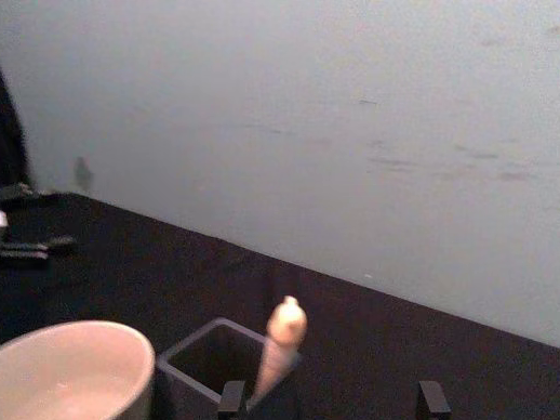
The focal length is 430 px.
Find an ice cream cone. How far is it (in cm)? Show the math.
Location: (280, 346)
Opposite edges: (263, 350), (297, 357)
Span in the image = sqrt((297 - 263)^2 + (357 - 350)^2) = 35 px
True span ≈ 1.8 cm
Distance from the camera = focal length * true span / span in the image = 430 * 1.8 / 35 = 22.1 cm
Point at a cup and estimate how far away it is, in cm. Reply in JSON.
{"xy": [56, 406], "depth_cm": 34.1}
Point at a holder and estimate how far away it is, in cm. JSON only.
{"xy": [209, 357], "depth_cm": 26.1}
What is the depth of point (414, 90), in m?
0.416
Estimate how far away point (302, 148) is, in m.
0.518
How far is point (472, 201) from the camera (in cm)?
42.7
